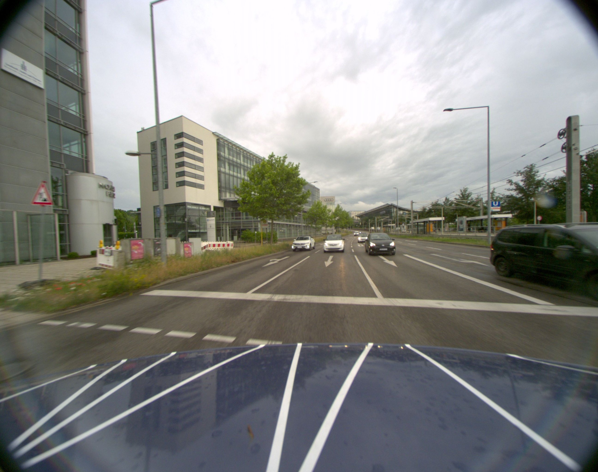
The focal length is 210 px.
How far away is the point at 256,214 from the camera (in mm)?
23539

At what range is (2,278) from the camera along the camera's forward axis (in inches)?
341

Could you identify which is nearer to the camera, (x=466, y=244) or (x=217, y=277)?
(x=217, y=277)

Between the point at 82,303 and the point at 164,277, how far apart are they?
2586mm

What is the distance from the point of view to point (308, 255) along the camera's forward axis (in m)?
16.7

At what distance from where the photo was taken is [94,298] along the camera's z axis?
221 inches

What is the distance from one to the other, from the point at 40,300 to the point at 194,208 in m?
39.0

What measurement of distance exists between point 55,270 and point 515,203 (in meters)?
66.7

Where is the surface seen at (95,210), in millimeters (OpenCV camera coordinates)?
(-17010, -2316, 17429)

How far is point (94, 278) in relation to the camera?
25.1 feet

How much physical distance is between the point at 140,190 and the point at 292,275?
48.9m

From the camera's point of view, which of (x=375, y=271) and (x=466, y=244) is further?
(x=466, y=244)

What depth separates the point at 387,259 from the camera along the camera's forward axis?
42.4 ft

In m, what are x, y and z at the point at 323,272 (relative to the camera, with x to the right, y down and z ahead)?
(1.03, 1.50, 9.31)

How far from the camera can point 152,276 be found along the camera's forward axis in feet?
25.1

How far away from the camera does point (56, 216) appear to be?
13114 millimetres

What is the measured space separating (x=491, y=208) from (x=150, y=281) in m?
26.2

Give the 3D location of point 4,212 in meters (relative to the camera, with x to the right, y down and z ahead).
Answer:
(-15.68, -1.37, 11.13)

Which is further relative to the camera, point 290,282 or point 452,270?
point 452,270

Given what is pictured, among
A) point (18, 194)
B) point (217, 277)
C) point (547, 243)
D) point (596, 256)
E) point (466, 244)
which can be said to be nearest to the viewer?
point (596, 256)

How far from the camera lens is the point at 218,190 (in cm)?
4480

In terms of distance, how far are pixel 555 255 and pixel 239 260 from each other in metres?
12.1

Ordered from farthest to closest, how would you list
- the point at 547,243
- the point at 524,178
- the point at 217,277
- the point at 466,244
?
the point at 524,178 → the point at 466,244 → the point at 217,277 → the point at 547,243
